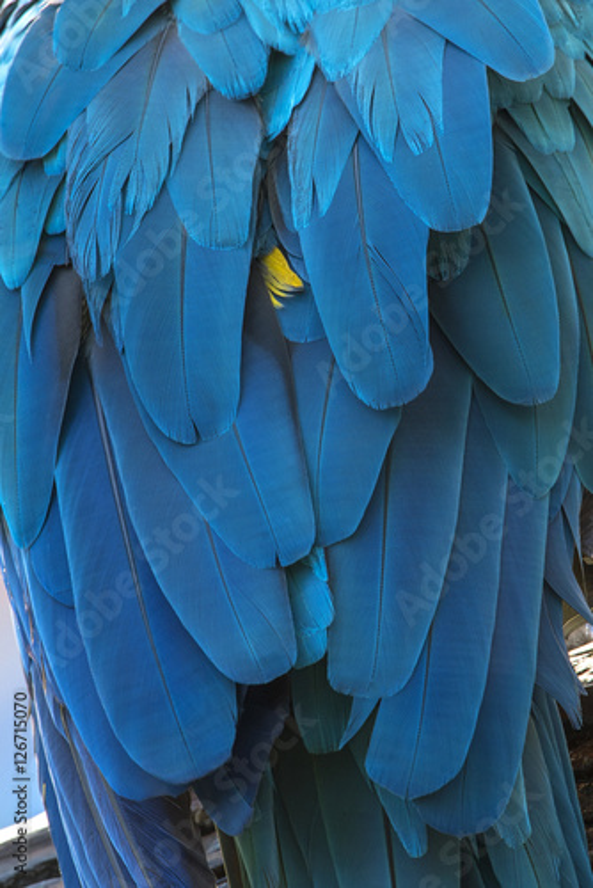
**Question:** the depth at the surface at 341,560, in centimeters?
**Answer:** 57.0

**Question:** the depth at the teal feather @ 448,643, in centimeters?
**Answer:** 56.9

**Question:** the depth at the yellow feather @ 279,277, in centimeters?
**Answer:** 60.1

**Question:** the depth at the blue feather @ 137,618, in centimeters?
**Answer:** 57.0

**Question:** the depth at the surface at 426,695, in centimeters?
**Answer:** 56.2

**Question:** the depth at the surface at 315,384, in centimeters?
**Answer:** 58.4

